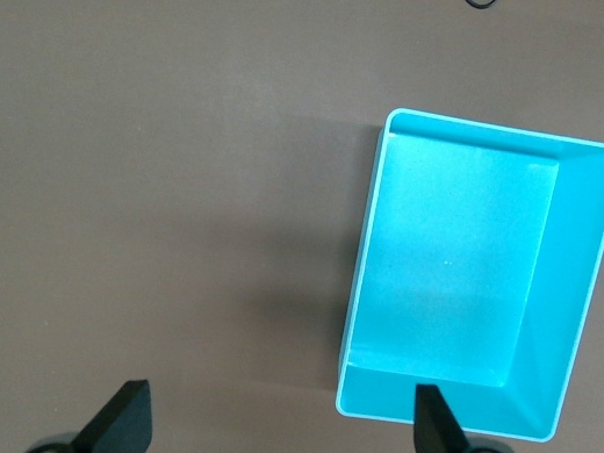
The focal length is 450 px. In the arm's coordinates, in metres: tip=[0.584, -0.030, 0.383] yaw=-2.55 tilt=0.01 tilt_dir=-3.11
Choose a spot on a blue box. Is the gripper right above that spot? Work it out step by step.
Blue box: pixel (488, 223)
Spot straight below the gripper: (301, 243)
Offset right in the image ≈ 0.226 m
Offset up in the image ≈ 0.022 m
Image right, in the arm's axes = (cos(yaw), sin(yaw)) = (cos(-2.55), sin(-2.55)) = (-0.830, -0.558)
Image up, in the arm's axes = (-sin(yaw), cos(yaw)) = (0.558, -0.830)
Move = offset right · image right + offset up · image up = 0.226 · (-0.830, -0.558) + 0.022 · (0.558, -0.830) = (-0.175, -0.144) m
Target = tip + move = (0.584, -0.030) + (-0.175, -0.144) = (0.409, -0.174) m
Distance to move = √((-0.175)² + (-0.144)²) = 0.227 m
Lined up (within 0.02 m)? 0.227 ≥ 0.02, so no
